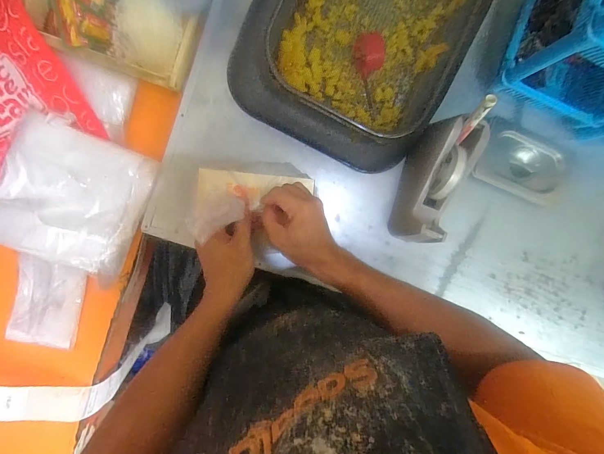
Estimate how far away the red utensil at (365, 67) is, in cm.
50.7
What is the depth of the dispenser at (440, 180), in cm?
50.2
